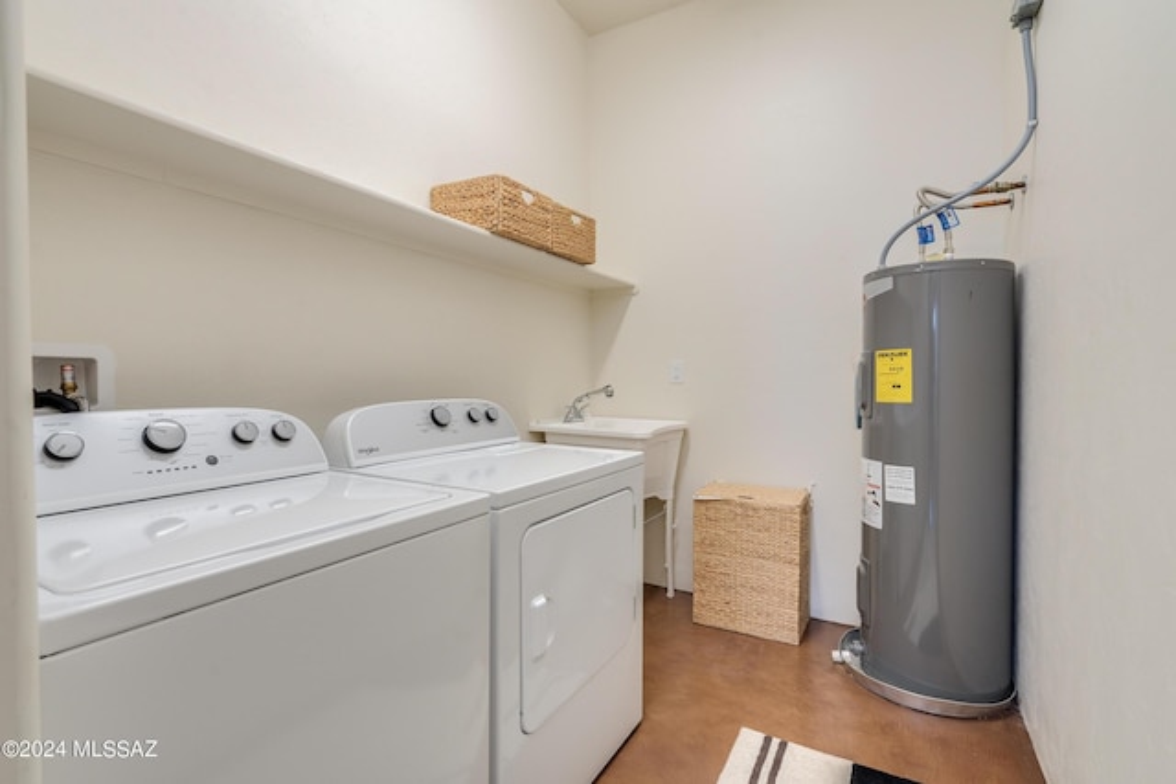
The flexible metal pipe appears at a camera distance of 1.71 m.
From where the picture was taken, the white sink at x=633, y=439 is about 2.14 m away.
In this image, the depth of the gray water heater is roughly 1.70 m.
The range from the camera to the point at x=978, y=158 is 2.00 m.
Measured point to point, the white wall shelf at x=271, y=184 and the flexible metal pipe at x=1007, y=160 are 1.81 m apart.
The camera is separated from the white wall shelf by 1.43 m.
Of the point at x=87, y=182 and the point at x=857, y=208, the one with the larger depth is the point at x=857, y=208.
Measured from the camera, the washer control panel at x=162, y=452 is 1.13 m away.
